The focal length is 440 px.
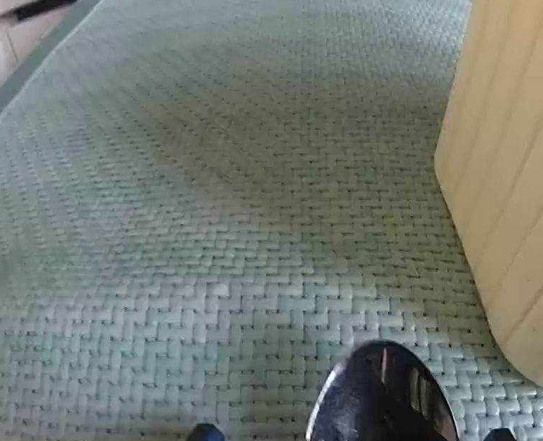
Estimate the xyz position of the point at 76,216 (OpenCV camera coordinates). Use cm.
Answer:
(-8.5, -0.6, 18.0)

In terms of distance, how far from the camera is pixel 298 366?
0.125m

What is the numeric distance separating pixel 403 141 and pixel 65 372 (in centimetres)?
16.6

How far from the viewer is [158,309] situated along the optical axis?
0.468 ft

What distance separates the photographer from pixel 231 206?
17.2cm

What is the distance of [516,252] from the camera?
0.115 metres

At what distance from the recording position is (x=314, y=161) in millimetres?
187

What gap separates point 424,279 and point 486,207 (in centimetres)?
3.3

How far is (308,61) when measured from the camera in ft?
0.819

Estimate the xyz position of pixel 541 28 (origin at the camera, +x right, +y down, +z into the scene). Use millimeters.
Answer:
(67, -56, 94)

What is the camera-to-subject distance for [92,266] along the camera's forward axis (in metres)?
0.159

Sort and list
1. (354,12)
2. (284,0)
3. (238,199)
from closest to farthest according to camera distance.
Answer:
1. (238,199)
2. (354,12)
3. (284,0)

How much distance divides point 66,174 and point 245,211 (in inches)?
3.92

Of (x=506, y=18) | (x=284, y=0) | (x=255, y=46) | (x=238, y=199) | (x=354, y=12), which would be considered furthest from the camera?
(x=284, y=0)

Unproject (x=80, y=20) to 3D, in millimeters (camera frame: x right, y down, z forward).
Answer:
(-189, -200, 368)

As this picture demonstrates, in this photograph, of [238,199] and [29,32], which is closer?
[238,199]

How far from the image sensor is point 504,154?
119 mm

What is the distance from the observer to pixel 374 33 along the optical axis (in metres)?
0.277

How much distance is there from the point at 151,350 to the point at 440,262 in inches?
4.03

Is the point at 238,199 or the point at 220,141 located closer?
the point at 238,199

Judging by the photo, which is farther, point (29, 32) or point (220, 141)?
point (29, 32)

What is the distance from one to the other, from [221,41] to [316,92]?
0.321 feet

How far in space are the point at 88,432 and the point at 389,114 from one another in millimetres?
186
